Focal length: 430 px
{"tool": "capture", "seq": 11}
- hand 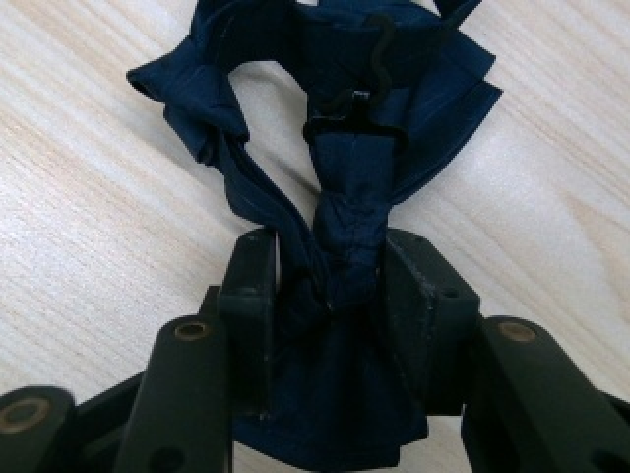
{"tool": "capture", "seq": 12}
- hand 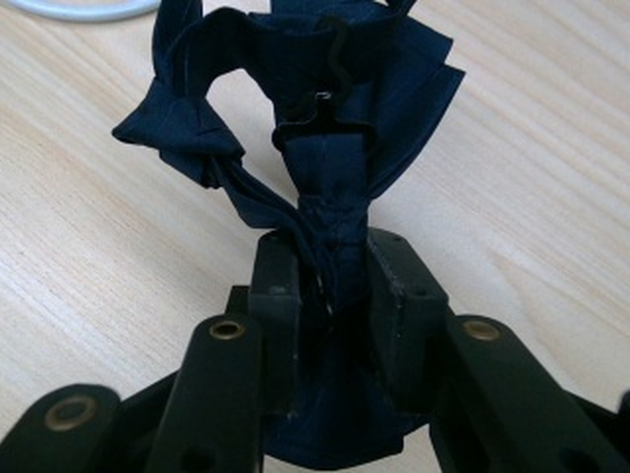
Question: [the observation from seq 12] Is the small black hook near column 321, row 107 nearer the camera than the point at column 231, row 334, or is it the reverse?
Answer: the point at column 231, row 334

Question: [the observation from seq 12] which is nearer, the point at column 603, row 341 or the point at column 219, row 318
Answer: the point at column 219, row 318

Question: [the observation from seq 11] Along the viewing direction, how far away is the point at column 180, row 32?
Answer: approx. 0.107 m

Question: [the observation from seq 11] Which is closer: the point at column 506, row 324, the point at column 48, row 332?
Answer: the point at column 506, row 324

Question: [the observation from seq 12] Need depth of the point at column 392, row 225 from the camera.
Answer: approx. 0.170 m

